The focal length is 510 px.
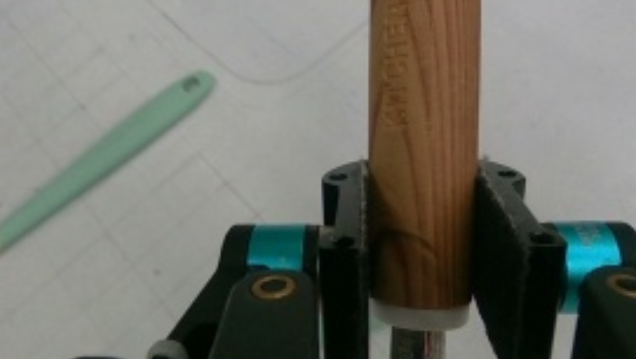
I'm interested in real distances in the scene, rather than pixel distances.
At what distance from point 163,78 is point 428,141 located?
0.572 ft

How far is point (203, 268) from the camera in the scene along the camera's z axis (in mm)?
198

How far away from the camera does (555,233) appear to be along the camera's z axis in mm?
73

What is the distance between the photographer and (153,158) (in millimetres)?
220

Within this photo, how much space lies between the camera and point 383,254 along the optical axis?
0.091 meters

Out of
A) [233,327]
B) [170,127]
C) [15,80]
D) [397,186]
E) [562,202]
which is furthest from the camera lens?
[15,80]

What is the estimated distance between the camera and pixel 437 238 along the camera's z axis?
0.089 meters

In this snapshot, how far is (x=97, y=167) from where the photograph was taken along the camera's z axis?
0.713 ft

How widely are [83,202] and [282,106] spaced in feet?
0.297

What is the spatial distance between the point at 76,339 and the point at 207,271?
0.177ft

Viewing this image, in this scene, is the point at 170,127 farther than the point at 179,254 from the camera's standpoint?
Yes

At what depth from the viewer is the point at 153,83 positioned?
0.235 meters

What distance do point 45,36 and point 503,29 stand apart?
21.4cm

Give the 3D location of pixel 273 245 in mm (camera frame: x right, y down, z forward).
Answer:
(-7, 11, 83)

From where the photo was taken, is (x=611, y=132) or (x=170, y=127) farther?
(x=170, y=127)

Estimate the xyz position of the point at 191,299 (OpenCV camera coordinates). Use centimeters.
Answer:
(-4.6, 4.5, 19.4)

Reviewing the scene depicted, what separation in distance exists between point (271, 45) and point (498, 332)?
18.0cm

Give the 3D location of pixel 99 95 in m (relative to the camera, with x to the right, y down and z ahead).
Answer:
(-0.097, -0.038, 0.238)

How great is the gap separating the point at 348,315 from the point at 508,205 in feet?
0.104

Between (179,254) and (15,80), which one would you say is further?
(15,80)

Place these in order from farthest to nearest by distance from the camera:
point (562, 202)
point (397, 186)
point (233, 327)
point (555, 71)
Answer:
point (555, 71) → point (562, 202) → point (397, 186) → point (233, 327)

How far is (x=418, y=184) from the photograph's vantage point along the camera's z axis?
0.089m

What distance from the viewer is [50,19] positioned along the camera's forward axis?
10.27 inches
